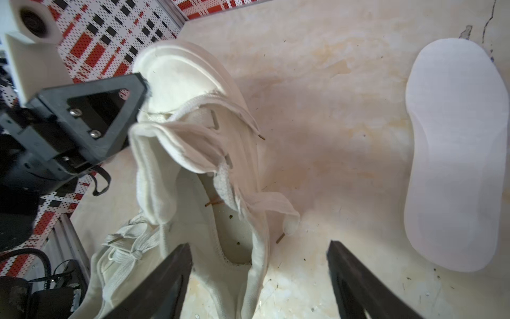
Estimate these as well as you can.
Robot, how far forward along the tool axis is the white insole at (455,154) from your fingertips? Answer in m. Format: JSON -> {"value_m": 0.105}
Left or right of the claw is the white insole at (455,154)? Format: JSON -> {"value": "right"}
